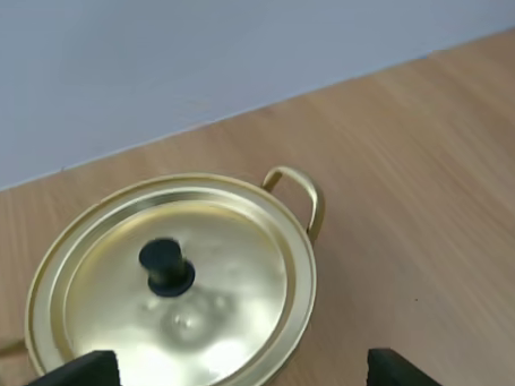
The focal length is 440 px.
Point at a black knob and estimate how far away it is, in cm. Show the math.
Position in the image: (165, 266)
Edges: (157, 239), (178, 296)
Size in pixels = √((178 − 157)² + (296 − 239)²) = 61 px
Actual size ≈ 3.3 cm
Distance from the camera = focal length × actual size ÷ size in pixels = 440 × 3.3 ÷ 61 = 23.8 cm
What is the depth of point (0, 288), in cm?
34.3
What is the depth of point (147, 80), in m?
0.39
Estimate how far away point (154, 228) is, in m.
0.28
